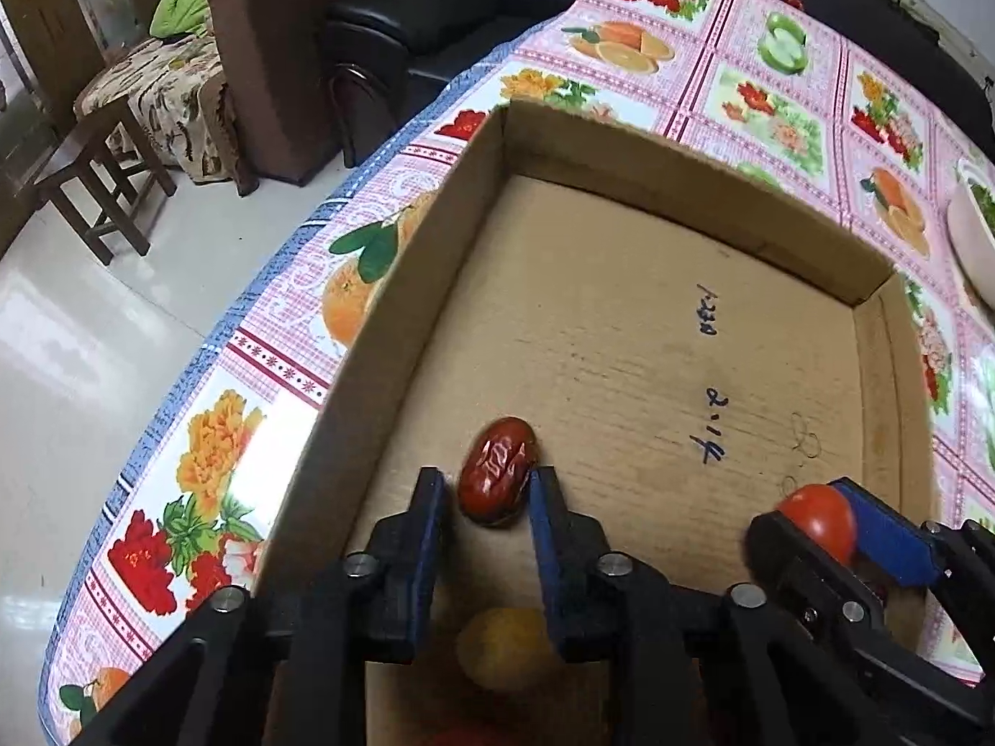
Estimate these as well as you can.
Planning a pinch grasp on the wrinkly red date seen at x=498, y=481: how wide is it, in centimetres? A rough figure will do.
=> It measures about 2 cm.
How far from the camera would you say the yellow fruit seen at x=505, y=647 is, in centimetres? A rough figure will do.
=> Looks like 9 cm.
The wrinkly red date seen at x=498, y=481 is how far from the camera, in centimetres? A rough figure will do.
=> The camera is 11 cm from the wrinkly red date seen at x=498, y=481.
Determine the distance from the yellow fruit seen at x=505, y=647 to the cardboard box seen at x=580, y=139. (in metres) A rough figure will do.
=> Best guess: 0.18 m.
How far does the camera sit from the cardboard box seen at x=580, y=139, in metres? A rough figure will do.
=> Approximately 0.16 m.
